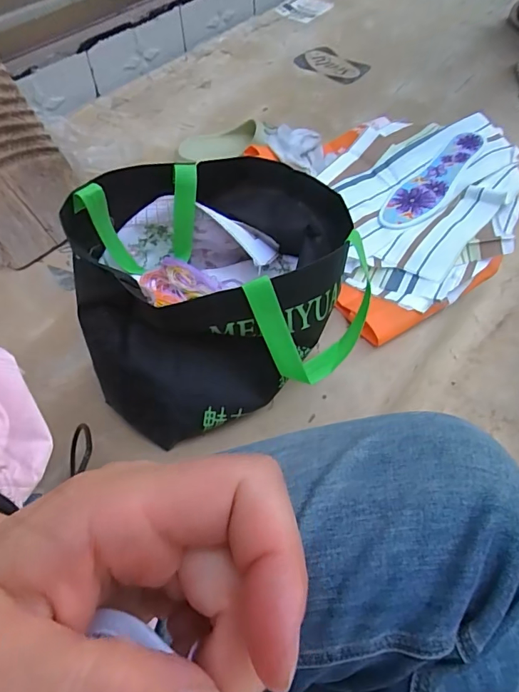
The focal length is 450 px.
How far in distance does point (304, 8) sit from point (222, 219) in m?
1.042

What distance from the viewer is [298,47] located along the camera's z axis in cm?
109.7

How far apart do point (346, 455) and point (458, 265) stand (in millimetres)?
436

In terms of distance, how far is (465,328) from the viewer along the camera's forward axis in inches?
28.91

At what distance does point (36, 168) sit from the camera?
2.119 ft

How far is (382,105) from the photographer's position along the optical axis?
0.956 meters

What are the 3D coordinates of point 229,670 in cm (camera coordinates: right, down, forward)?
(-0.7, 8.0, 11.1)

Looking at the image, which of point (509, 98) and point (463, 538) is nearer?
point (463, 538)

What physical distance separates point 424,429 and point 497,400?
450 mm

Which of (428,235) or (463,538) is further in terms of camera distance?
(428,235)

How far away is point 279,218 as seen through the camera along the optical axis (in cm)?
53.0

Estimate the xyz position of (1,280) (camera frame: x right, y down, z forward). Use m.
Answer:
(-0.377, -0.096, 0.657)

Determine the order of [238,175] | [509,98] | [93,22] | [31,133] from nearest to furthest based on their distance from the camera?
[238,175], [31,133], [93,22], [509,98]

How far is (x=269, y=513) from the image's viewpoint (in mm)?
108

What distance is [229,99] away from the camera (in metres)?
0.926

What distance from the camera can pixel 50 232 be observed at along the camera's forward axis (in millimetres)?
674

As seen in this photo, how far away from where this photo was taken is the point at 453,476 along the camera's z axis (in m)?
0.265

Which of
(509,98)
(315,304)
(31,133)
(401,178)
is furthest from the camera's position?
(509,98)

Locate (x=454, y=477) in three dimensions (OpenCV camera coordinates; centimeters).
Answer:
(11.4, 7.7, 26.4)

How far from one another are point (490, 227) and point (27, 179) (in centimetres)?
66.9

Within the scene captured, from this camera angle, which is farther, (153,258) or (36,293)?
(36,293)

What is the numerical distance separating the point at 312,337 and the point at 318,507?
22.4cm

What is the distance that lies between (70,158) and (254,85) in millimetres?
466
